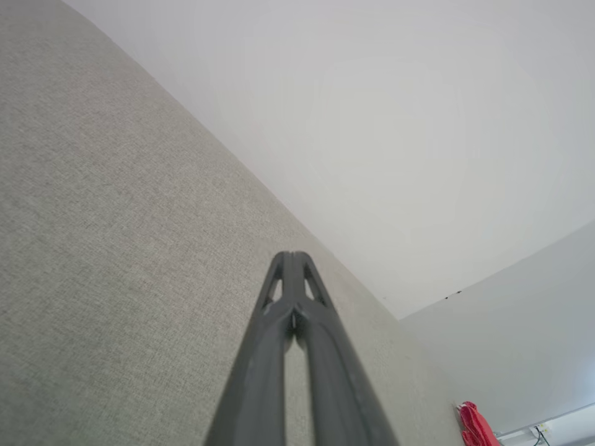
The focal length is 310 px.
The estimated depth of point (59, 236) from the camera is 18.7 centimetres.
From where the picture was taken, point (292, 35) is about 52.6 centimetres away.
Between point (422, 266) and point (87, 165), the greater distance from the camera belongs to point (422, 266).
The offset in depth of point (537, 352) relative to point (33, 152) is 72.9 centimetres.
The distance from the camera to point (445, 181) comes out to 66.9 centimetres.
